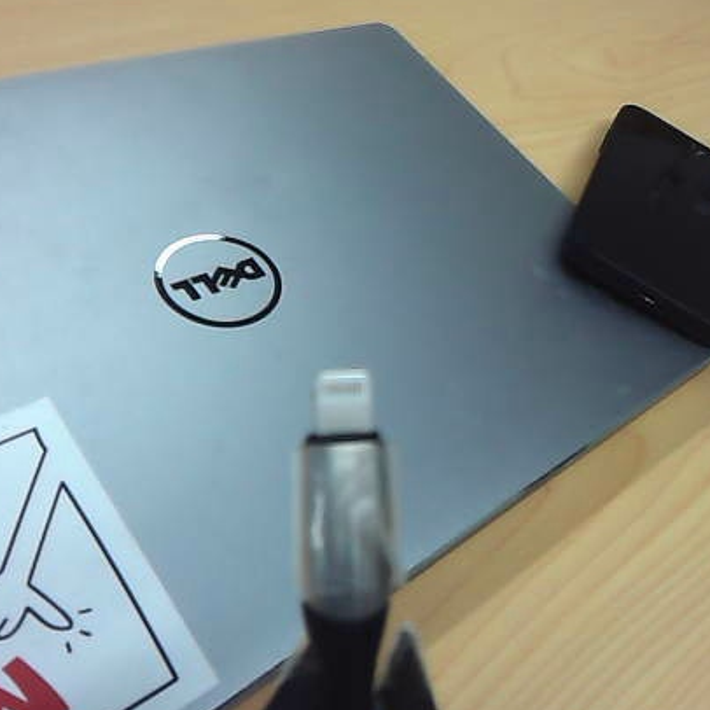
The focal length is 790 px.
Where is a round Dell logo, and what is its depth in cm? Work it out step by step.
Position in the image: (214, 278)
Edge pixels: (154, 280), (280, 280)
Apparent size = 280 - 154 = 126 px
Physical size: about 4.0 cm
Distance = focal length * physical size / apparent size = 790 * 4.0 / 126 = 25.1 cm
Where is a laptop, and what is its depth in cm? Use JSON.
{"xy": [139, 245], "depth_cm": 26.0}
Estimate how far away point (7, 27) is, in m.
0.340
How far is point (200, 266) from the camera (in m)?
0.263
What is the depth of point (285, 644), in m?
0.198
